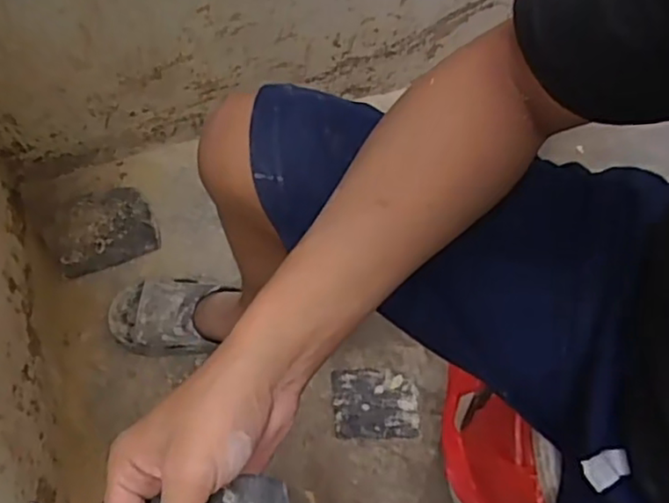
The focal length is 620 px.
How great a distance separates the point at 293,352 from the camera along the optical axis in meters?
0.354

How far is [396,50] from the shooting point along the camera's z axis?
95.7 cm

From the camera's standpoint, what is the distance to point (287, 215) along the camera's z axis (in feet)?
1.442

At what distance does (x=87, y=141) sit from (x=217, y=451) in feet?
2.290

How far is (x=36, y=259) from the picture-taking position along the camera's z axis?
0.897m

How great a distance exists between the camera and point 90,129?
861 mm

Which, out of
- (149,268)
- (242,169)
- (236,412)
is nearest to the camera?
(236,412)

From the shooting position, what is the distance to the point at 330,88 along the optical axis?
0.992 metres

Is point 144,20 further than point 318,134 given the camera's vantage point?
Yes

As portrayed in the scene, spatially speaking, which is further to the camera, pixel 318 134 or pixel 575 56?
pixel 318 134

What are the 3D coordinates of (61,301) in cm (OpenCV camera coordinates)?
(-40.8, 7.5, 89.9)

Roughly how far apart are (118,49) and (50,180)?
1.034 feet

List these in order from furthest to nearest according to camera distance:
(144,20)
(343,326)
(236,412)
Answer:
(144,20)
(343,326)
(236,412)

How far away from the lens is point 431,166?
385mm

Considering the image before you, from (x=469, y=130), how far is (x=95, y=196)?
0.727 meters

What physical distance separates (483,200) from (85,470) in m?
0.670

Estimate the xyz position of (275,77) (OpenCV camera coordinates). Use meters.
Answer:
(-0.088, -0.261, 0.916)

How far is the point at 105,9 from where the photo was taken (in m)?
0.652

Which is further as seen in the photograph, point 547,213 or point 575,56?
point 547,213

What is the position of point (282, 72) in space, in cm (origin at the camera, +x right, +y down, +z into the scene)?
(-7.8, -26.8, 91.2)

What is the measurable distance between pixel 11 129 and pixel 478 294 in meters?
0.658

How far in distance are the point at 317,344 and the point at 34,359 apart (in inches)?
23.82

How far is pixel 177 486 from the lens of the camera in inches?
11.90
